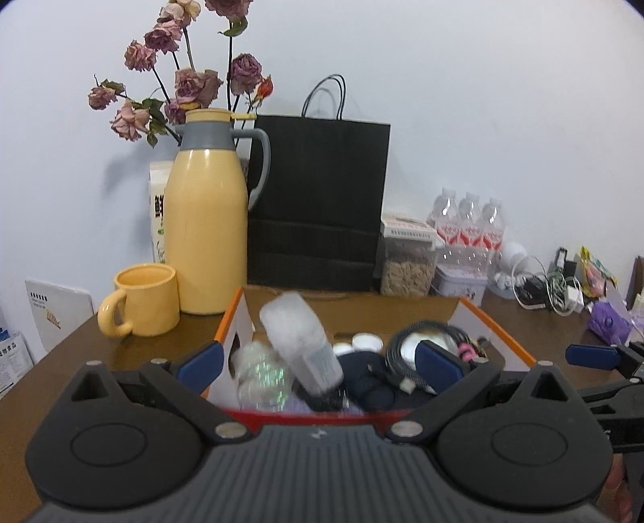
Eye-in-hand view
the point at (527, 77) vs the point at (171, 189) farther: the point at (527, 77)
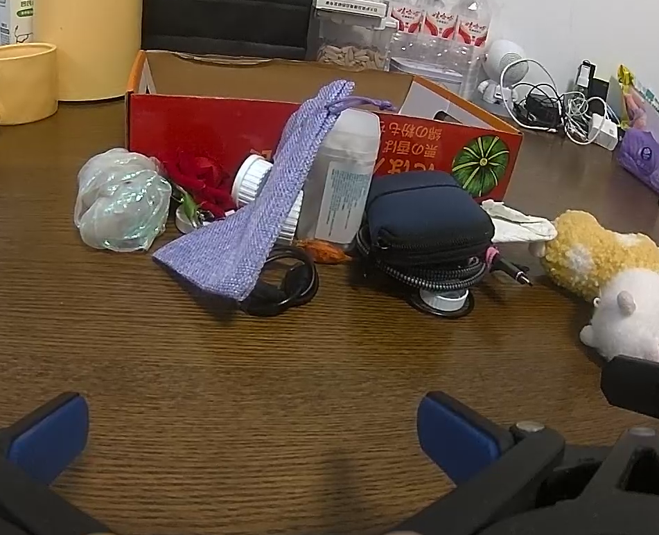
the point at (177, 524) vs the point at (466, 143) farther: the point at (466, 143)
